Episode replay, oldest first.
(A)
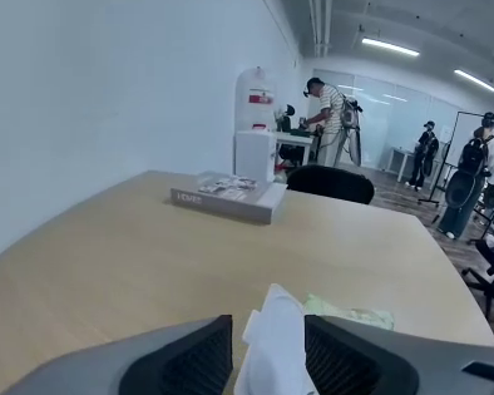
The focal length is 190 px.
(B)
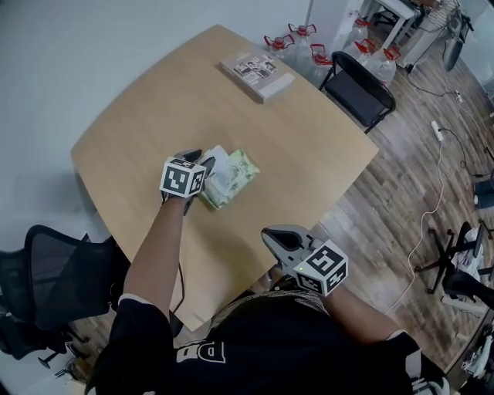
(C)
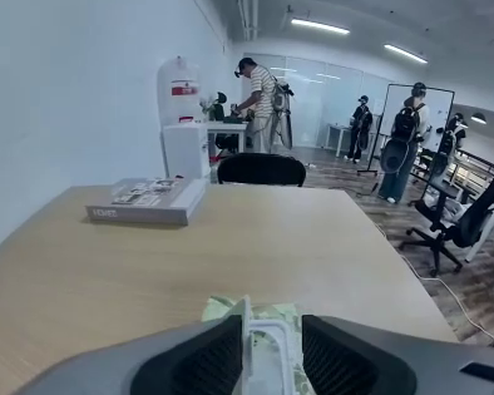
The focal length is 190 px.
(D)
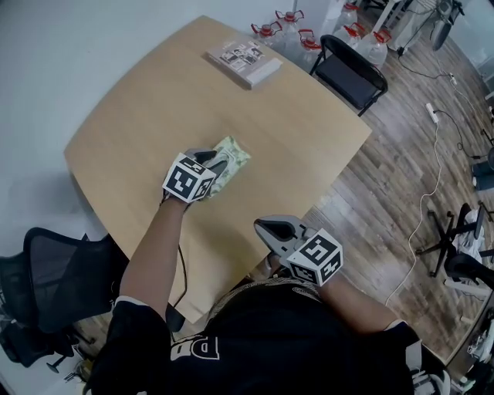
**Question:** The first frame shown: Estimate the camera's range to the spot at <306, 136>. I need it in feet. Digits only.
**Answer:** 8.2

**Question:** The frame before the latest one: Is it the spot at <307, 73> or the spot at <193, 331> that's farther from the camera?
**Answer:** spot at <307, 73>

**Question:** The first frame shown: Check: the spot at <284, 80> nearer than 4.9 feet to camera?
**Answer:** No

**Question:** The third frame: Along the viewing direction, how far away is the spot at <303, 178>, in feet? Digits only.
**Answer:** 3.0

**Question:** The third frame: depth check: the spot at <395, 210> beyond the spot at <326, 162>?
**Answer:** No

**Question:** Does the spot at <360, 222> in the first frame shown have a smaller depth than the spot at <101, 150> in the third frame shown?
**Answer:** Yes

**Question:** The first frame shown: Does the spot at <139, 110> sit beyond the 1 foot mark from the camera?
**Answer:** Yes

